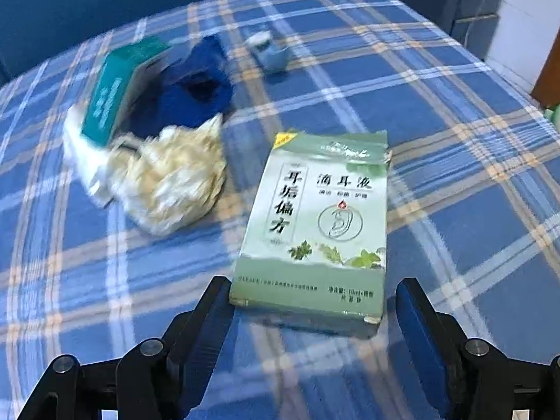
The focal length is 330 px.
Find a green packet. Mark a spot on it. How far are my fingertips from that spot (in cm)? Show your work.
Where the fingertips would meet: at (317, 283), depth ≈ 13.1 cm
Green packet: at (312, 262), depth ≈ 10.6 cm
Ahead = object depth − fingertip depth = 10.6 − 13.1 = -2.5 cm
Right of the fingertips ≈ -0.2 cm
Down from the fingertips ≈ -1.4 cm
Total distance = √(ahead² + right² + down²) = √((-2.5)² + (-0.2)² + (-1.4)²) = 2.9 cm
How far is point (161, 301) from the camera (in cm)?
13.3
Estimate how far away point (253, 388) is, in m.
0.113
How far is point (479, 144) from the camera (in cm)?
19.3
